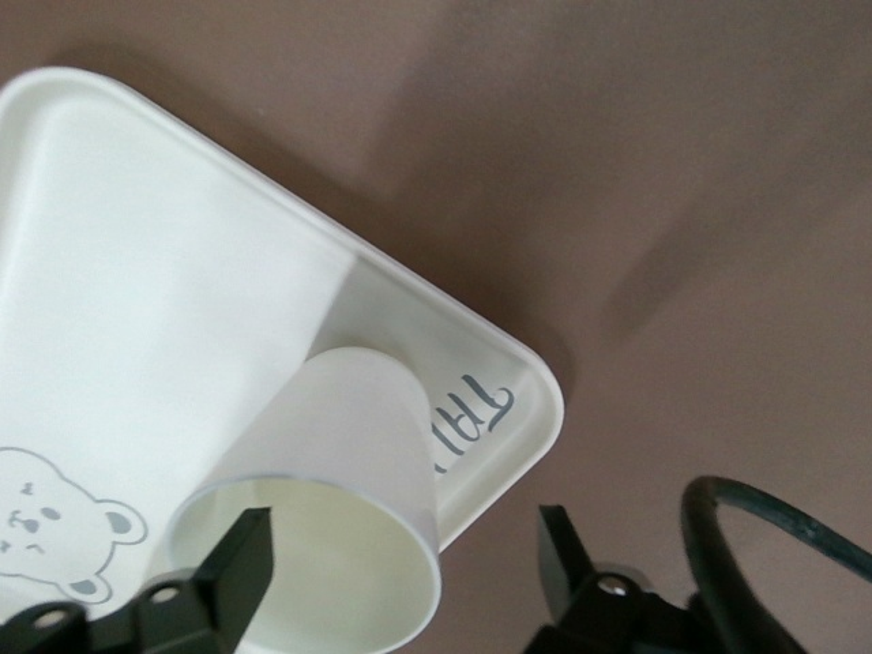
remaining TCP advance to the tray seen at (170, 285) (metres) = 0.04
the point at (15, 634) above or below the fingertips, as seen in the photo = below
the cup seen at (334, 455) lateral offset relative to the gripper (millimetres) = 16 left
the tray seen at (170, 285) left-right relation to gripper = left
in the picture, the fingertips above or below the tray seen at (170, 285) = below
